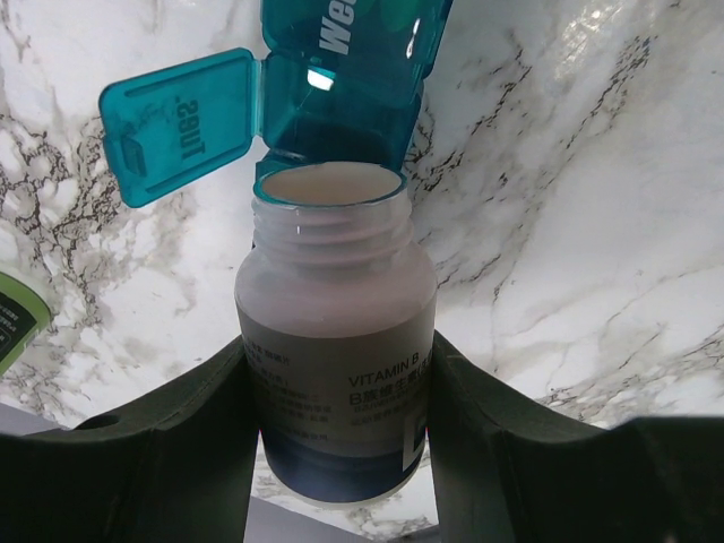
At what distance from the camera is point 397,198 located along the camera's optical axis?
3.67 inches

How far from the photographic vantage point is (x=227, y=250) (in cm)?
18.6

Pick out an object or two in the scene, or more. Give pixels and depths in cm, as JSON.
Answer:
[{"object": "uncapped bottle", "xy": [337, 328], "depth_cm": 9.2}, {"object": "tabletop", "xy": [588, 205], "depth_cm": 13.8}]

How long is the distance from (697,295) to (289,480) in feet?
0.493

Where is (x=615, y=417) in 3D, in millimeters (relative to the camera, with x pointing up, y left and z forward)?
(-70, -124, 217)

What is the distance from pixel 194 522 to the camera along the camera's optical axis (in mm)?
76

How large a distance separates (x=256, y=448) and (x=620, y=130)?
131mm

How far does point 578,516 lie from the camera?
42 mm

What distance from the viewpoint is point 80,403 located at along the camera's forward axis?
1.135 feet

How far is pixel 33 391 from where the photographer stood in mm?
350

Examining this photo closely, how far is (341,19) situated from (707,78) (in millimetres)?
91

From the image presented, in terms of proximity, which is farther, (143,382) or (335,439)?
(143,382)

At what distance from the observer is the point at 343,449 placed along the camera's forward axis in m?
0.107

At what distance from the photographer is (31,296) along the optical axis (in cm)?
23.9

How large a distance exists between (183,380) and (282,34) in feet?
0.254

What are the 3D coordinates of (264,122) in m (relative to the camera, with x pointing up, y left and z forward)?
(0.039, 0.026, 0.113)

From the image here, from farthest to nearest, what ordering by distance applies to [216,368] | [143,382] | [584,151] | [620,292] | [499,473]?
[143,382]
[620,292]
[584,151]
[216,368]
[499,473]

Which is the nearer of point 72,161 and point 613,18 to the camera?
point 613,18
